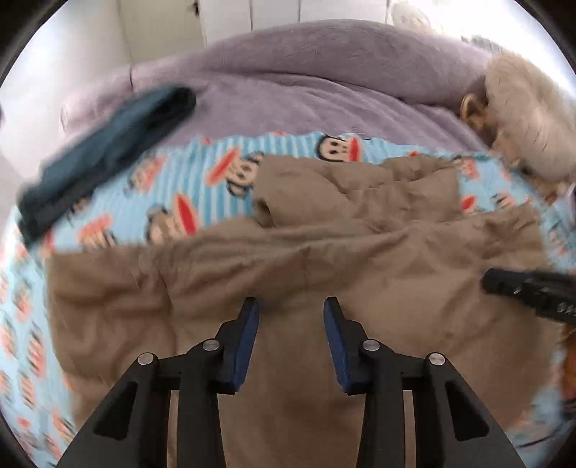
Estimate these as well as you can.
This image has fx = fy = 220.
In this picture, how far from the camera is the tan padded coat near (324, 274)?
A. 77 mm B. 137 mm
B
I'm trying to tell which is farther from the camera, the point at (357, 98) or the dark teal folded garment near (107, 155).
A. the point at (357, 98) B. the dark teal folded garment near (107, 155)
A
What's farther from the viewpoint: the blue striped monkey-print blanket near (201, 191) or the point at (304, 216)?
A. the blue striped monkey-print blanket near (201, 191) B. the point at (304, 216)
A
which is nearer, the point at (229, 291) or the point at (404, 111)
A. the point at (404, 111) B. the point at (229, 291)
B
What's the depth of the point at (247, 79) in this frame?
A. 401 mm B. 198 mm
A
Work out how far the point at (158, 207) is from the camera's viewpoint.
A. 152 mm B. 379 mm C. 240 mm
C
